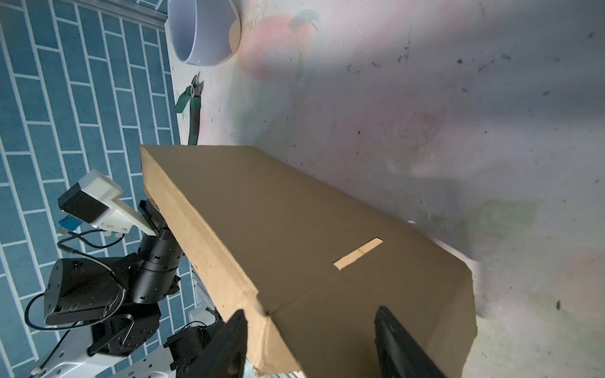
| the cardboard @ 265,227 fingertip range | 7.4 cm |
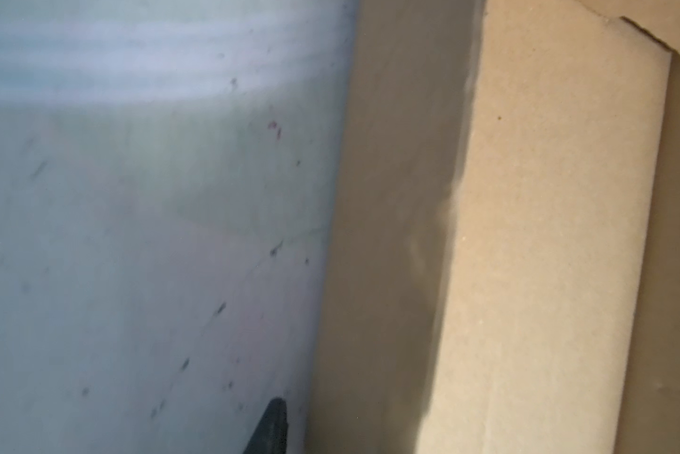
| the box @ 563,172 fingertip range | 13.1 cm |
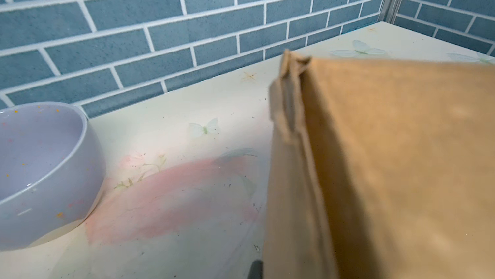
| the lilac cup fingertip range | 27.3 cm |
